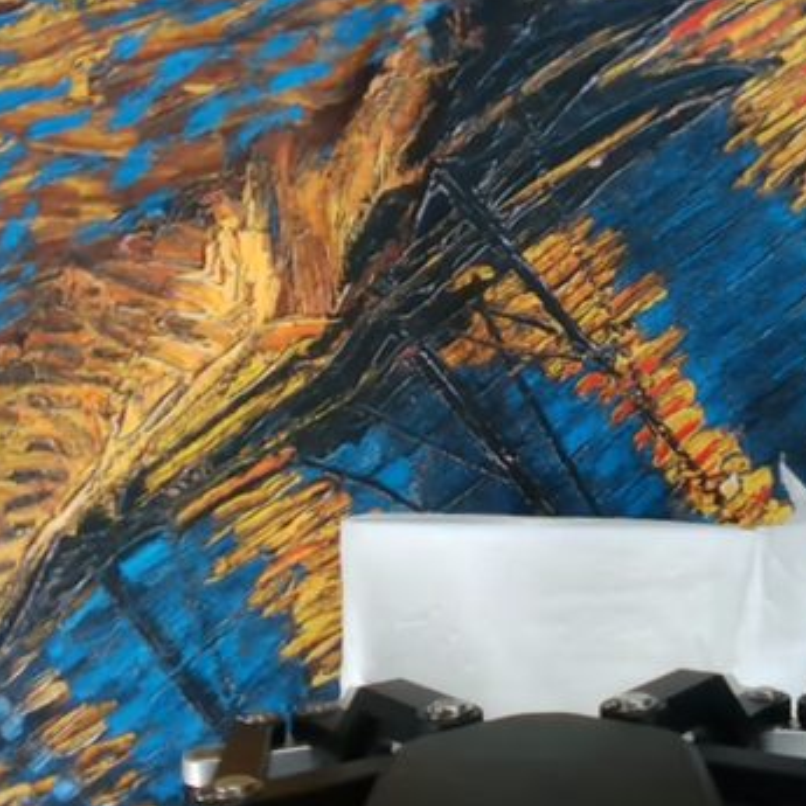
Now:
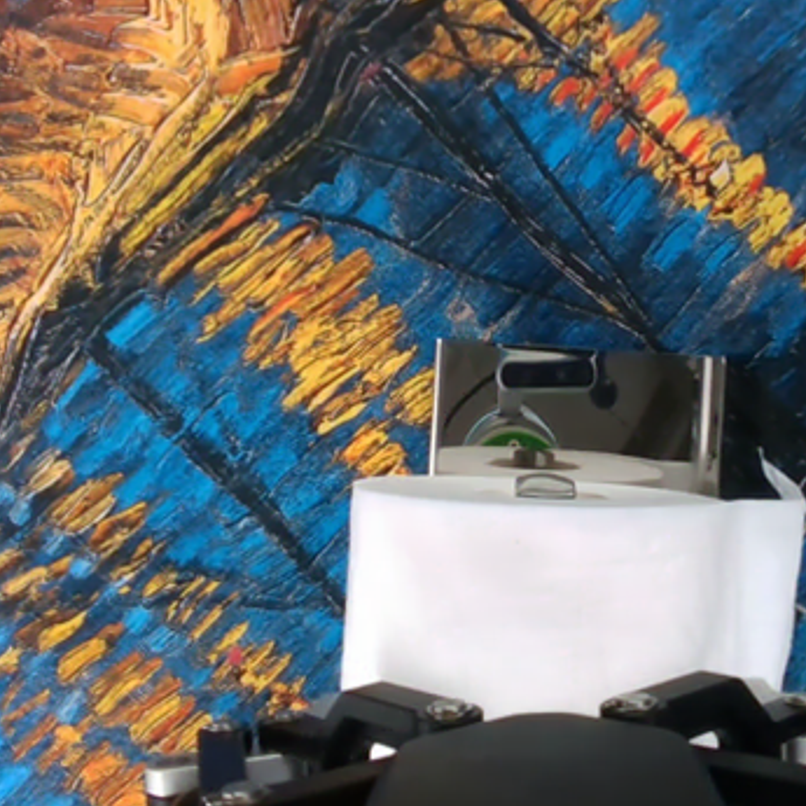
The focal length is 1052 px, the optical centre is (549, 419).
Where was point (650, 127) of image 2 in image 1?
[667, 432]
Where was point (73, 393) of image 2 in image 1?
[80, 618]
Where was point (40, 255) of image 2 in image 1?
[67, 481]
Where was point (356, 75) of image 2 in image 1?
[393, 355]
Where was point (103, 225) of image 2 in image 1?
[133, 460]
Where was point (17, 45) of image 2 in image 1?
[73, 281]
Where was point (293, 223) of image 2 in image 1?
[315, 477]
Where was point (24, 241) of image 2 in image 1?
[53, 466]
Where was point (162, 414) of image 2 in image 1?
[162, 648]
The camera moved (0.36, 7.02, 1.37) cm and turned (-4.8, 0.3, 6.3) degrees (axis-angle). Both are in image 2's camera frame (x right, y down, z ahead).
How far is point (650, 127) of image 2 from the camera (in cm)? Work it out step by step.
Same point in image 1: (667, 432)
Lens distortion: small
Corrected for the turn = (667, 432) rotated by (4.8, -0.3, -6.3) degrees = (658, 331)
Disparity in y = 331 - 127 = 204 px
Pixels from centre = 331 - 419 = -88 px
Depth = (focal length * move down - pixels from centre * move ahead) / disparity = (1052 * 7.02 - (-88) * 1.37) / 204 = (7385.04 - (-120.56)) / 204 = 7505.6 / 204 = 36.8 cm
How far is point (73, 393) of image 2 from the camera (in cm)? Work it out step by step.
Same point in image 1: (80, 618)
Lens distortion: small
Corrected for the turn = (80, 618) rotated by (4.8, -0.3, -6.3) degrees = (100, 578)
Disparity in y = 578 - 393 = 185 px
Pixels from centre = 578 - 419 = 159 px
Depth = (focal length * move down - pixels from centre * move ahead) / disparity = (1052 * 7.02 - 159 * 1.37) / 185 = (7385.04 - 217.83) / 185 = 7167.21 / 185 = 38.7 cm
